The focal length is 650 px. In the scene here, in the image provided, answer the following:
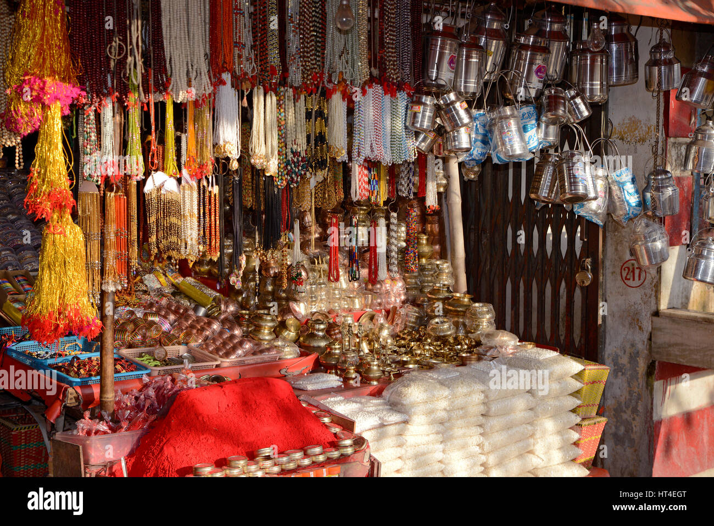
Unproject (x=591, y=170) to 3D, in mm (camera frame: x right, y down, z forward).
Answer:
(1495, -588, 4148)

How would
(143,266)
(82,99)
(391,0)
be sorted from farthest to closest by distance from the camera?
1. (143,266)
2. (391,0)
3. (82,99)

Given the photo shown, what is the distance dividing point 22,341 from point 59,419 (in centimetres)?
112

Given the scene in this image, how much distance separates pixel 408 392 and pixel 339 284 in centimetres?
178

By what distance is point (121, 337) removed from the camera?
408 centimetres

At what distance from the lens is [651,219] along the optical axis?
4332 millimetres

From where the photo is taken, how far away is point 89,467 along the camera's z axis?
2.49m

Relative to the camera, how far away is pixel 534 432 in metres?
3.90

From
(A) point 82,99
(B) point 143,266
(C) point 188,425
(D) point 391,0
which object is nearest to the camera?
(C) point 188,425

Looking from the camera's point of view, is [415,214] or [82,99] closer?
[82,99]

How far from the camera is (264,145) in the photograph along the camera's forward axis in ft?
12.6

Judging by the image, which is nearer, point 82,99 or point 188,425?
point 188,425

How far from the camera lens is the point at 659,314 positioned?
4.41 metres

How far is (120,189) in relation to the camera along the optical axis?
3.23 m

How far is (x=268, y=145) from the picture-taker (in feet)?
12.6

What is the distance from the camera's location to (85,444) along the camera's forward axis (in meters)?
2.51

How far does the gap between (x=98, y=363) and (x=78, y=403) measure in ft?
1.52

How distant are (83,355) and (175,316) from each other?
2.36ft

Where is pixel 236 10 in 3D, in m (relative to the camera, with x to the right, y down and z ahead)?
(-0.63, -1.32, 3.41)

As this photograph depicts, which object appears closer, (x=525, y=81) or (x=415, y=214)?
(x=525, y=81)

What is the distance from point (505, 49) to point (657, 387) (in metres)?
2.52

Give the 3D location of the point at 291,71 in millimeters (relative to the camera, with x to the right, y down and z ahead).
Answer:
(-366, -1066, 3635)

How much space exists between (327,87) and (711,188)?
8.54ft
